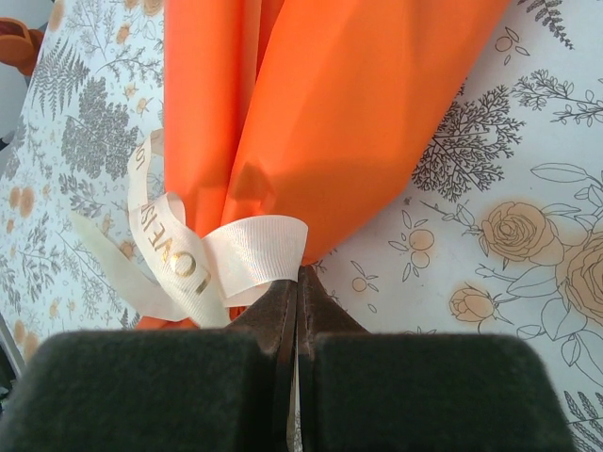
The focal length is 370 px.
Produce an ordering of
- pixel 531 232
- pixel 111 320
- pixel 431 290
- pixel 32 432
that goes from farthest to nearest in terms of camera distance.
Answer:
pixel 111 320 → pixel 431 290 → pixel 531 232 → pixel 32 432

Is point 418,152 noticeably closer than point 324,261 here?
Yes

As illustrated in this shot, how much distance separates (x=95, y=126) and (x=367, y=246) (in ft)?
1.087

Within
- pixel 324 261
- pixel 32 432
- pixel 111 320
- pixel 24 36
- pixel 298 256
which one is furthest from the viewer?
pixel 24 36

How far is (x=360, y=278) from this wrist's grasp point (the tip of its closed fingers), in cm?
6.7

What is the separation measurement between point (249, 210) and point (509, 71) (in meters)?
0.139

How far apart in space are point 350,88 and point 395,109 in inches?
0.77

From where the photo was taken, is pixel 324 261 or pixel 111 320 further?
pixel 111 320

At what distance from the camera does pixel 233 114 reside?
0.172m

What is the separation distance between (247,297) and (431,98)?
10.6cm

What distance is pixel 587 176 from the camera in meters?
0.154

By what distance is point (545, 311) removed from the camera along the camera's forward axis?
0.158m

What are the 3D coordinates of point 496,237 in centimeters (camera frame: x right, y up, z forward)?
(8.9, -0.6, 17.1)

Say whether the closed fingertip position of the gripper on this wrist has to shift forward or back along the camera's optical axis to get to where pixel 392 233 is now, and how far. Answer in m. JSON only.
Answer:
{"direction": "forward", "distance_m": 0.049}

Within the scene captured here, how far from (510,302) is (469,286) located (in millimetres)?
18

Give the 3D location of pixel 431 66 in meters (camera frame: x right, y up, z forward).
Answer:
(0.050, 0.062, 0.144)

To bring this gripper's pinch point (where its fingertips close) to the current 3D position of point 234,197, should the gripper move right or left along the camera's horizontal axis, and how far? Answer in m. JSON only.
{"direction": "left", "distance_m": 0.029}

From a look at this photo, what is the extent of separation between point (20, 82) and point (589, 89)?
2.243 ft

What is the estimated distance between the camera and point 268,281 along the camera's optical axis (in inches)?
4.96

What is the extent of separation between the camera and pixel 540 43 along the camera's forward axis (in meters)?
0.168

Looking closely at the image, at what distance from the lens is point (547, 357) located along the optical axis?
156 mm

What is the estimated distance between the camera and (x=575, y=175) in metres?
0.156

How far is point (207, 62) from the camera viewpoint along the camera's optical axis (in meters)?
0.164

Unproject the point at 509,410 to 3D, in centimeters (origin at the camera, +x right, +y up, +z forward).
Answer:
(1.7, -1.5, 3.0)

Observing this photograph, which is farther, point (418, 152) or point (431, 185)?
point (431, 185)

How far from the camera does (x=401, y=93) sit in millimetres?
144

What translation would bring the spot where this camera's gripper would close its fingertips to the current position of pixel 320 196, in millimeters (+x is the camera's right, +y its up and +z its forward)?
(9, 31, 7)
